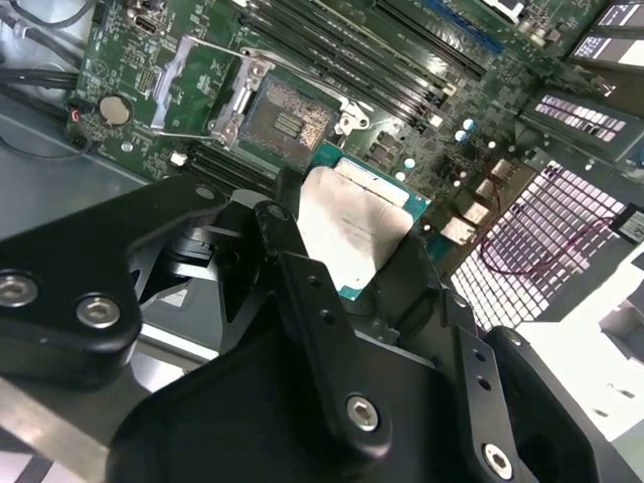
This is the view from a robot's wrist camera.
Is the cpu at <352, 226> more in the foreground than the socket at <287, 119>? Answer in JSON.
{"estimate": true}
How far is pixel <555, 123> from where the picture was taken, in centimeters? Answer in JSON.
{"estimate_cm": 25.0}
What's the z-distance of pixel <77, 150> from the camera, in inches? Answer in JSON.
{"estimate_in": 11.7}
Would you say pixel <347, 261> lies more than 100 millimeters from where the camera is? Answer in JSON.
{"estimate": true}
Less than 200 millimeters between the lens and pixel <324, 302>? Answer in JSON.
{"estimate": true}
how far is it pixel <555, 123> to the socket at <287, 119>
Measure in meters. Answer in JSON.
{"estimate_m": 0.179}
